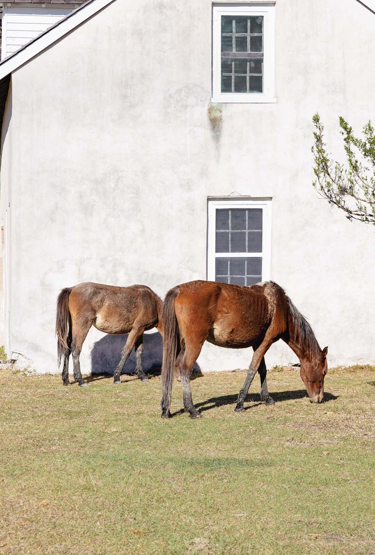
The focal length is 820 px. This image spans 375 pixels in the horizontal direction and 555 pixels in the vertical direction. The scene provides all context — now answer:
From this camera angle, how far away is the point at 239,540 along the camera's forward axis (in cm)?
553

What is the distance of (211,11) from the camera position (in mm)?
14131

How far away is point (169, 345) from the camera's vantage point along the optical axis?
9845mm

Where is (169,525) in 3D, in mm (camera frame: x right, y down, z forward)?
(-131, 1774, 5860)

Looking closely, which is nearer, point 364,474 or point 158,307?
point 364,474

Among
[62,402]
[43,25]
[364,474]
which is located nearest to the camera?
[364,474]

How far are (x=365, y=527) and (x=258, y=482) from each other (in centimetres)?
136

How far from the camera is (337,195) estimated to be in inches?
434

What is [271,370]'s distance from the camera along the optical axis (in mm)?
14099

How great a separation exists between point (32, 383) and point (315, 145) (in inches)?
224

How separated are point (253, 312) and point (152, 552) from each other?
208 inches

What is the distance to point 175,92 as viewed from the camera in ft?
46.1

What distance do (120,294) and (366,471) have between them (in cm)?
606

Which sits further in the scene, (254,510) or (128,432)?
(128,432)

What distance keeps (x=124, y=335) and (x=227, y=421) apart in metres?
4.50

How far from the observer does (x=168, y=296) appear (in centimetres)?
998

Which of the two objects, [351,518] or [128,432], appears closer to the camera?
[351,518]

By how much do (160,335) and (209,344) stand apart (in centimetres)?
87

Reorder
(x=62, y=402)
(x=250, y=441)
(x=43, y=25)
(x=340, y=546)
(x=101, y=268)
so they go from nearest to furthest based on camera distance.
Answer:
(x=340, y=546) < (x=250, y=441) < (x=62, y=402) < (x=101, y=268) < (x=43, y=25)

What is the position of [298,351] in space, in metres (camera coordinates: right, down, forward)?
(1.47, 0.98, 10.88)

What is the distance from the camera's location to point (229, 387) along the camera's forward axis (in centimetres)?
1247

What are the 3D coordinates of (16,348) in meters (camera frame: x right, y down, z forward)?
(-2.84, 1.18, 13.56)

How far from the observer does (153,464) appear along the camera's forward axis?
764 cm
